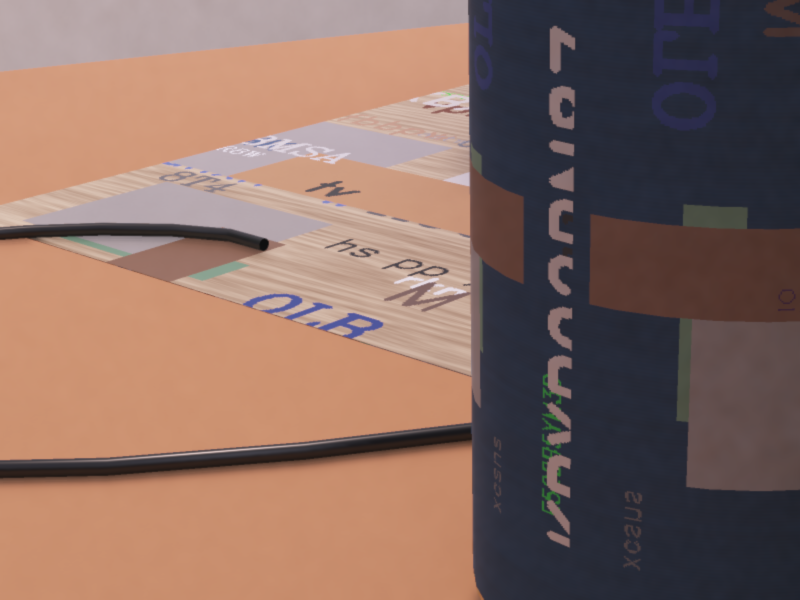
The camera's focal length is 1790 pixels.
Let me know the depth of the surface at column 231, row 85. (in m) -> Somewhere near 0.633 m.
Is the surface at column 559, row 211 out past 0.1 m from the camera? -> Yep
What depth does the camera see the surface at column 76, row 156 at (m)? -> Roughly 0.542 m from the viewpoint.
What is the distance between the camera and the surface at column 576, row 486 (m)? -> It's 0.238 m away.
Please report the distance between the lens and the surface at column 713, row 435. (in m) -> 0.227 m from the camera.
